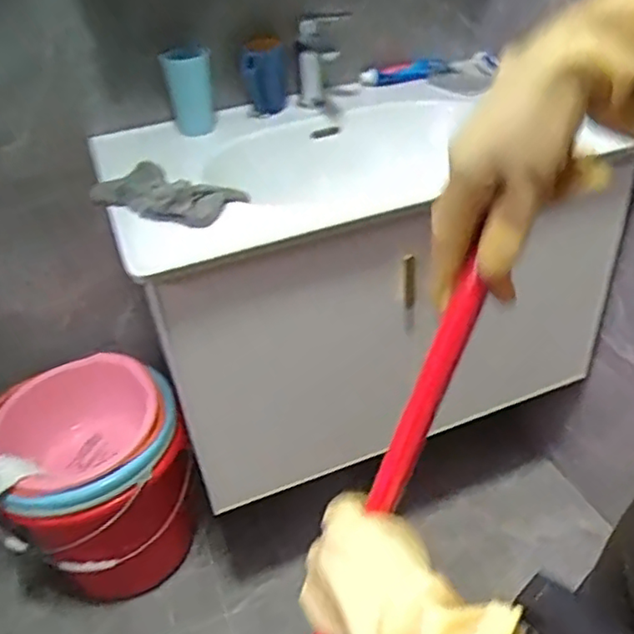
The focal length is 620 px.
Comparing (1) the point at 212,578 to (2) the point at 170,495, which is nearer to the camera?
(2) the point at 170,495

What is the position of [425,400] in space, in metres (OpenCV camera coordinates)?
(0.073, 0.057, 0.419)

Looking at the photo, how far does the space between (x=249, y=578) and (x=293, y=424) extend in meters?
0.48

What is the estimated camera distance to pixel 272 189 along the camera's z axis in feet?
3.51

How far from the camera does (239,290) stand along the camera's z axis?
31.14 inches

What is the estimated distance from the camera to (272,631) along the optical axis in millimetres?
1223

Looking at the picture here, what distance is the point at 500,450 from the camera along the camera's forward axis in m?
1.56

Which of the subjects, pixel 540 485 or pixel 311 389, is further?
pixel 540 485

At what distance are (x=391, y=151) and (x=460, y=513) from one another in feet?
2.63

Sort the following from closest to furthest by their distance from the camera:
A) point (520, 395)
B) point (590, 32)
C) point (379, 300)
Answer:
point (590, 32), point (379, 300), point (520, 395)

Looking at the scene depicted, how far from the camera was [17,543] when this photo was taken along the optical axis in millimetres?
1068

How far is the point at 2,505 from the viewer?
3.287 ft

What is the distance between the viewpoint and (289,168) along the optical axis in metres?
1.10

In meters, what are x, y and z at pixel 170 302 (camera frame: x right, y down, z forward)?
(-0.177, -0.018, 0.749)

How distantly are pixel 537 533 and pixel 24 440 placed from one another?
1049 mm

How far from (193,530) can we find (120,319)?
47.3cm

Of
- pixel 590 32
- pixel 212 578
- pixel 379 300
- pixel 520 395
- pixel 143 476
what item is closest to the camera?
pixel 590 32

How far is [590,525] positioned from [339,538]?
101.8cm

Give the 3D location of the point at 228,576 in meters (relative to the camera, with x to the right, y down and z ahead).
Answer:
(-0.187, 0.544, 1.304)

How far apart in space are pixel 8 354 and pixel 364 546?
114.9 cm

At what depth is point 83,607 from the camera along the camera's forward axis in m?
1.24

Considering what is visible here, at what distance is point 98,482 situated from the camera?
1.03 meters

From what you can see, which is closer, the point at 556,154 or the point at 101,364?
the point at 556,154
